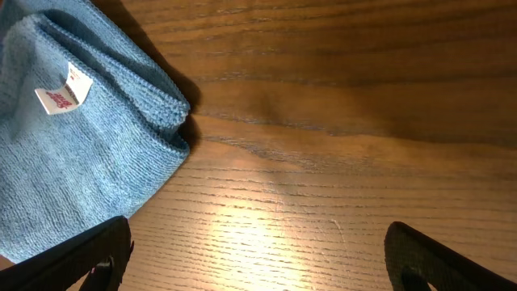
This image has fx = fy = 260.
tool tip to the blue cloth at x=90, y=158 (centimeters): 13.3
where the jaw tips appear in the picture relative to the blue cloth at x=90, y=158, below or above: below
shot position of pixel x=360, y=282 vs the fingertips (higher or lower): lower
